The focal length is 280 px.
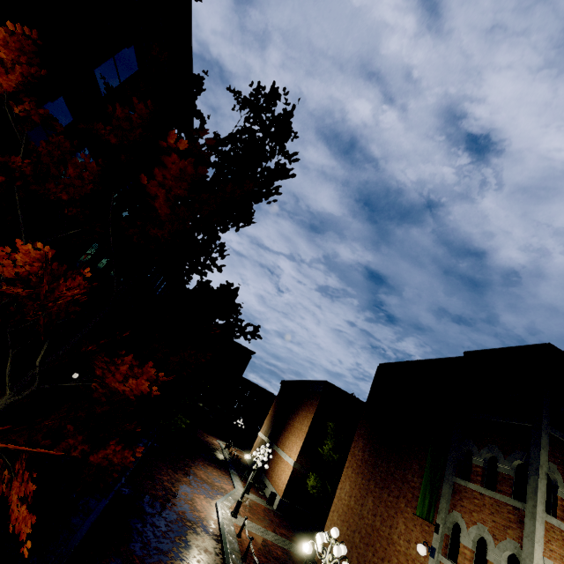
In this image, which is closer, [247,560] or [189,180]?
[189,180]

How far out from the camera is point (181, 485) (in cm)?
1705

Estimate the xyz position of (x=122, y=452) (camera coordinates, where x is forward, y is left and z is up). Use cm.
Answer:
(461, 261, -278)

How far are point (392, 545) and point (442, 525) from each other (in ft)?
9.00

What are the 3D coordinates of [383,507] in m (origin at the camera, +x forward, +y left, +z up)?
(12.94, -4.67, -10.33)

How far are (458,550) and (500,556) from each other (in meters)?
1.65

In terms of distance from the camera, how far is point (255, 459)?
57.1ft

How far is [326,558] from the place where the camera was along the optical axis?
803 cm

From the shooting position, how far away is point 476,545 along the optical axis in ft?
30.2

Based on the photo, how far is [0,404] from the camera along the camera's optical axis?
14.1 feet

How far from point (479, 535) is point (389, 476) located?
4695 millimetres

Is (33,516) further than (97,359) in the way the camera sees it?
No

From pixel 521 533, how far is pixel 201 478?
18756 mm

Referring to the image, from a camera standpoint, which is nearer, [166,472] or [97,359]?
[97,359]

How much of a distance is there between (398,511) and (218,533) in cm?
860

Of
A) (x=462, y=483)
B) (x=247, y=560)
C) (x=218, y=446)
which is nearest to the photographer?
(x=462, y=483)

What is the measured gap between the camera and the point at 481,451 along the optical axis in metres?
10.4

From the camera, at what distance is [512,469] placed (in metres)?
9.31

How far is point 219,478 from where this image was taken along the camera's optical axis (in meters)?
22.5

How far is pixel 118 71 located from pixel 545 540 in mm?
18898

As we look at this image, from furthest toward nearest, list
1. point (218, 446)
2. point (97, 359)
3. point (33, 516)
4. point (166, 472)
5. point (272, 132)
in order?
point (218, 446) > point (166, 472) > point (272, 132) > point (97, 359) > point (33, 516)

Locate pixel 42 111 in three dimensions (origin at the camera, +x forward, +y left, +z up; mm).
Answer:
(4184, 3550, 2530)

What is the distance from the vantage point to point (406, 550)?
1091 centimetres
